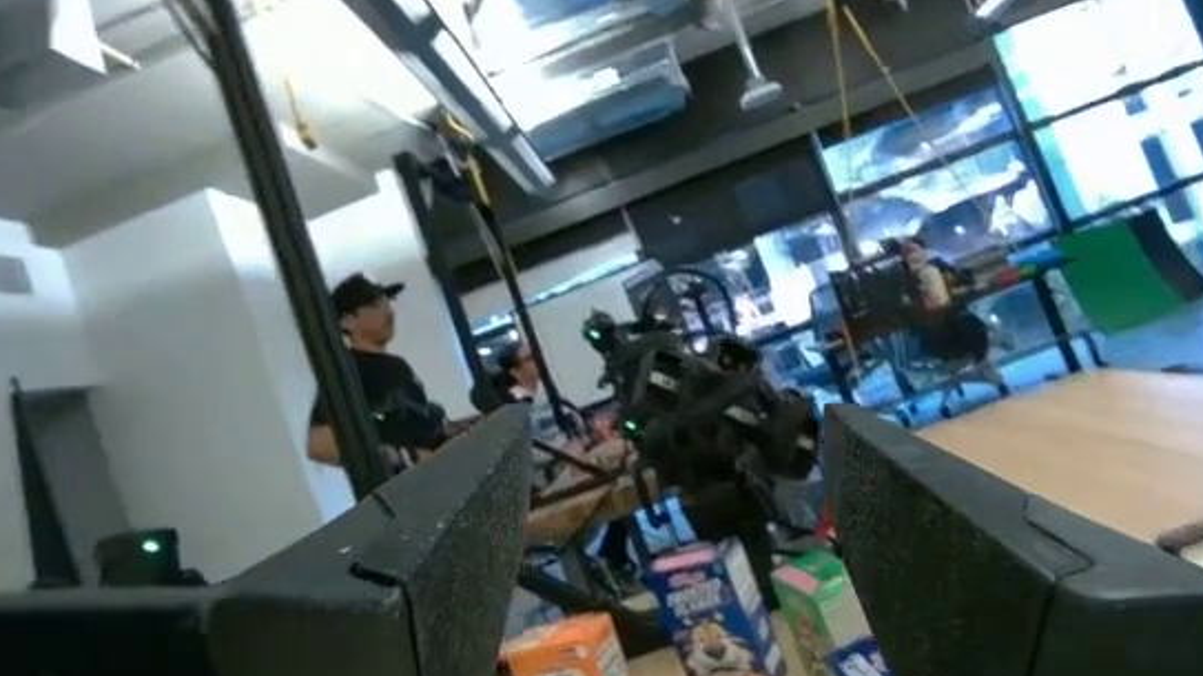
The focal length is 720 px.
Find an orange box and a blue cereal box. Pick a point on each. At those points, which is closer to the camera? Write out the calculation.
Orange box: at (563, 657), depth: about 51.9 cm
Blue cereal box: at (701, 579), depth: about 58.5 cm
Depths: 51.9 < 58.5
Answer: orange box
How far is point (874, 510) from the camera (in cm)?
8.9
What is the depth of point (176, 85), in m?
2.938
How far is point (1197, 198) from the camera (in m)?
4.375
